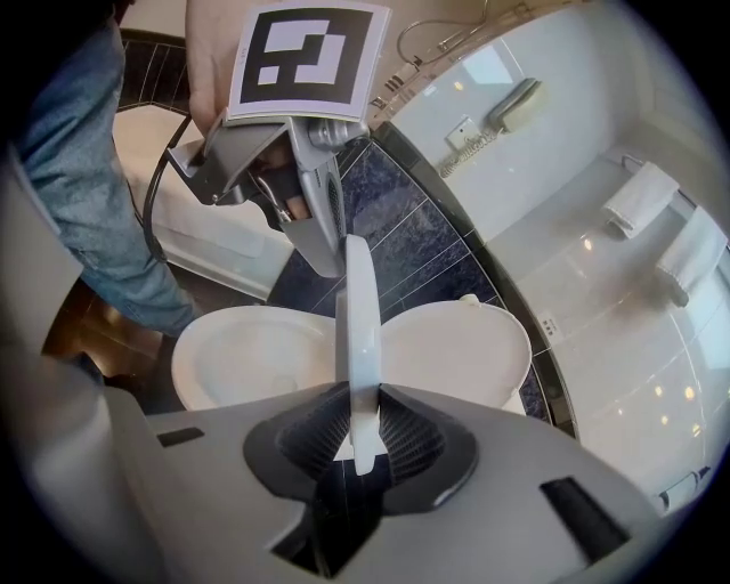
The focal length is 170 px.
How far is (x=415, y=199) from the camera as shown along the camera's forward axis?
1.548 feet

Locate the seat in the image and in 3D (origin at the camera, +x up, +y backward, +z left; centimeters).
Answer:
(454, 354), at (-14.1, -38.9, -21.7)

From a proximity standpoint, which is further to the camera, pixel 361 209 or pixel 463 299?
pixel 463 299

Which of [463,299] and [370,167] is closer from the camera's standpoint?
[370,167]

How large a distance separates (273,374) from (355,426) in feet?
1.733

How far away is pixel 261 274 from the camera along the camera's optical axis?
705 mm

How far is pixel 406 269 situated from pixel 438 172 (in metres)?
0.396

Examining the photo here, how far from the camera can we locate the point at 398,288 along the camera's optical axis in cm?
82.1

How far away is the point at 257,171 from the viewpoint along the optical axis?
8.4 cm

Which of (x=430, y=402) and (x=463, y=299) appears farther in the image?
(x=463, y=299)

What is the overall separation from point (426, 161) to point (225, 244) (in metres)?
0.762

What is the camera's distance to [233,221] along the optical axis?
0.493 metres

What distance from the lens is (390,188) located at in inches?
17.48

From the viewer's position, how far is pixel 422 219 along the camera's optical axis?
53.0 cm

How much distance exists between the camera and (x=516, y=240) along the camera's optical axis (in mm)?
513

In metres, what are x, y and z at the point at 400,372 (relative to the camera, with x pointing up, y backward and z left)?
(-0.207, -0.448, -0.094)

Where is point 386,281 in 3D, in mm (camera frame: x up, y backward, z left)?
(73, -770, -87)

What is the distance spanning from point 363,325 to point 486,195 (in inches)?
25.06
